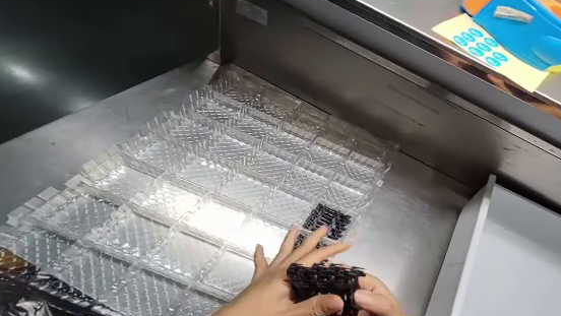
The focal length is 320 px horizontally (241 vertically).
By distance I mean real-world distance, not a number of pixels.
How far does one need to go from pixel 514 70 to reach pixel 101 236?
24.82 inches

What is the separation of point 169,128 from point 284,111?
0.229m

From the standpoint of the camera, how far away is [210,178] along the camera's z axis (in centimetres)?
62.5

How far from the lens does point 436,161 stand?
687mm

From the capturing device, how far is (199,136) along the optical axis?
670mm

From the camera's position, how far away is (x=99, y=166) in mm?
614

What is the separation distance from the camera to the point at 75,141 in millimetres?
652

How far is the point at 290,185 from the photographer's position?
0.625 metres

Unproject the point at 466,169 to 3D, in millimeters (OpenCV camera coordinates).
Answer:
(439, 40, 690)

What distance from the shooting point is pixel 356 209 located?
0.603 metres

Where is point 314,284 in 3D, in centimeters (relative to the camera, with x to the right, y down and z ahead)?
(3.2, 14.6, 29.0)

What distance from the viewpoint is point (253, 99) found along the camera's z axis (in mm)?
728

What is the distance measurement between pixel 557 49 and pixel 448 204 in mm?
489

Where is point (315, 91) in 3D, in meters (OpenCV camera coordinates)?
(0.081, -0.202, 0.726)

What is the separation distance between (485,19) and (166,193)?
1.931ft

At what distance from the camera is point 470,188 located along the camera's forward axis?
0.689 metres

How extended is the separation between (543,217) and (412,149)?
0.325 meters
